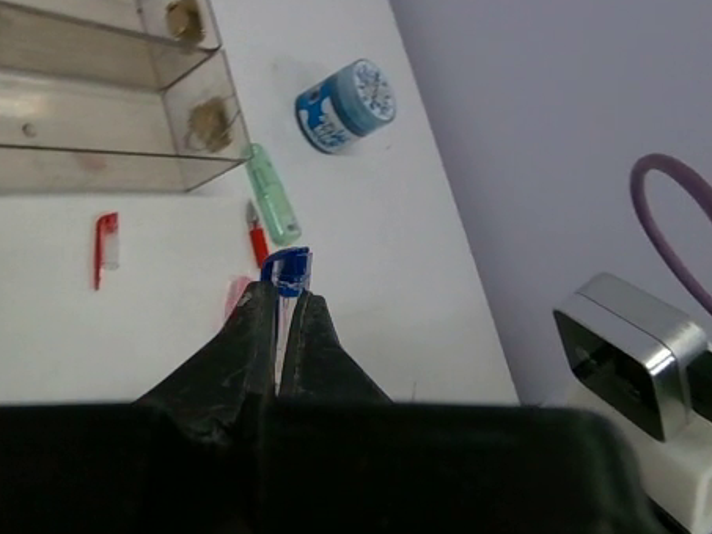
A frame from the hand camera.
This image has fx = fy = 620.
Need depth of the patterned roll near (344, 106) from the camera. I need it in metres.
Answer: 0.533 m
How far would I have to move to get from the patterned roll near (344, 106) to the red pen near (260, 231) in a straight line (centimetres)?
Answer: 14.5 cm
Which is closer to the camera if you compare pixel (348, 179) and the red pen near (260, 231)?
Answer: the red pen near (260, 231)
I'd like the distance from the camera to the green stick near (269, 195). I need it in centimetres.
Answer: 48.3 cm
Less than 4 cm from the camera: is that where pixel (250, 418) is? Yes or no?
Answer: no
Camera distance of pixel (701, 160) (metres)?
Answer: 0.674 m
